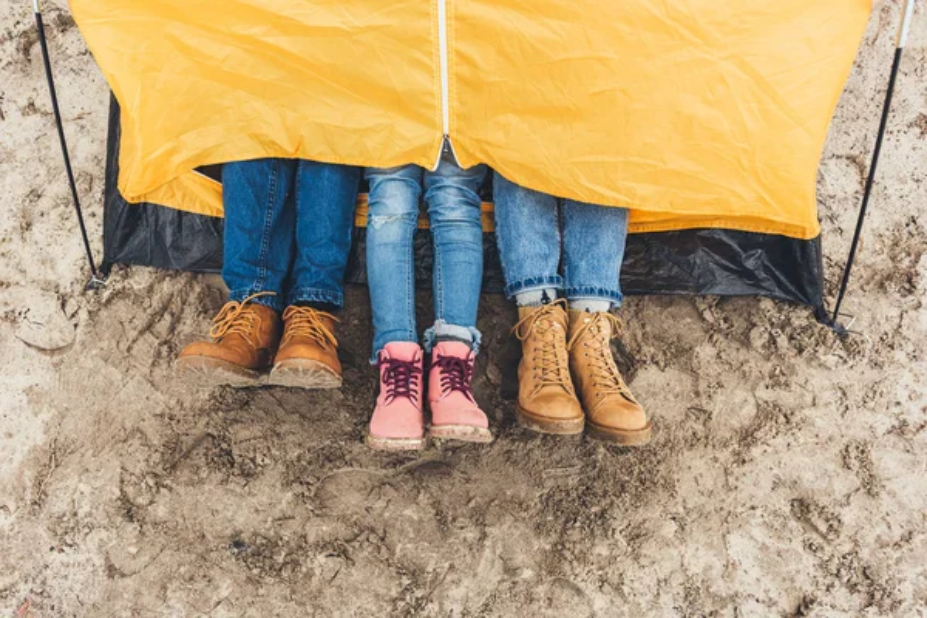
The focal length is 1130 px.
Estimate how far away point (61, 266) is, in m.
2.16
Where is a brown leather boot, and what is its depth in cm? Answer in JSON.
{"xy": [604, 382], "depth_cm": 192.4}
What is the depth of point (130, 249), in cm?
212.6
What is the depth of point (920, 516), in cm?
200.3
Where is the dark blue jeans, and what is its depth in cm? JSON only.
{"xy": [288, 230], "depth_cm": 201.6}
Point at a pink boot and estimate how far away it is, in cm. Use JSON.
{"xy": [399, 400], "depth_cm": 187.1}
